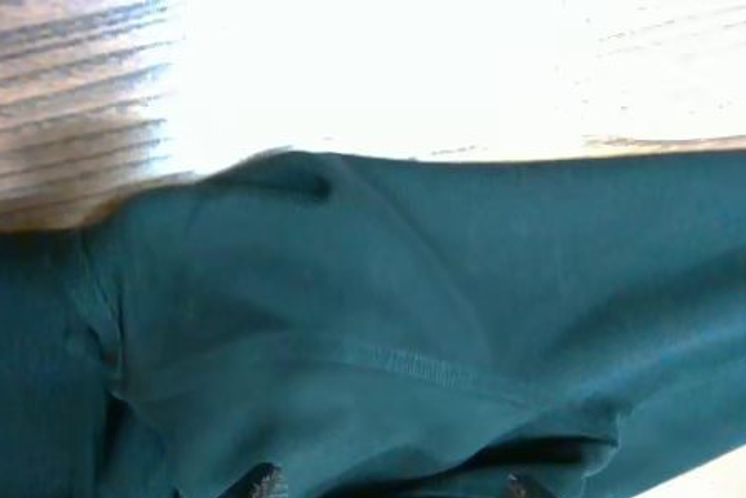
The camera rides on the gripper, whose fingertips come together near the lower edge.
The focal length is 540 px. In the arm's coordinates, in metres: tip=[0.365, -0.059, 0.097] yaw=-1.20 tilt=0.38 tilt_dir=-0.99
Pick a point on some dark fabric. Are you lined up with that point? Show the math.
Dark fabric: at (360, 285)
Where the gripper would land: (284, 294)
Gap right in the image ~ 0.027 m
Gap up in the image ~ 0.000 m
Image right, in the arm's axes = (cos(yaw), sin(yaw)) = (cos(-1.20), sin(-1.20)) = (0.362, -0.932)
Image up, in the arm's axes = (-sin(yaw), cos(yaw)) = (0.932, 0.362)
Move = gap right * image right + gap up * image up = 0.027 * (0.362, -0.932) + 0.000 * (0.932, 0.362) = (0.010, -0.025) m
Goal = tip + move = (0.365, -0.059) + (0.010, -0.025) = (0.375, -0.084) m
Length of the move = sqrt(0.010**2 + (-0.025)**2) = 0.027 m
Lined up (within 0.02 m)? 0.027 >= 0.02, so no
